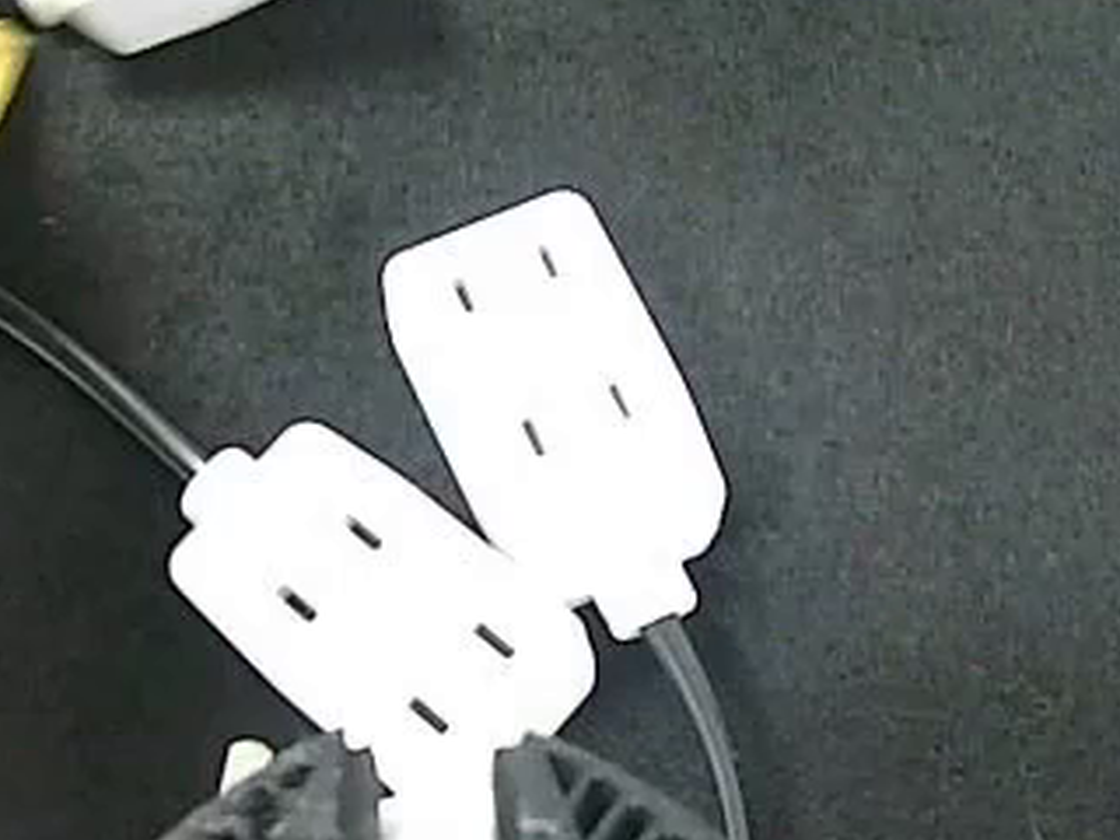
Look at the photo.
[request] Work out how long the white plastic socket block @ (537, 358) is.
[reply] Roughly 0.056 m
[request] open gripper how much for the white plastic socket block @ (537, 358)?
[reply] Roughly 0.031 m
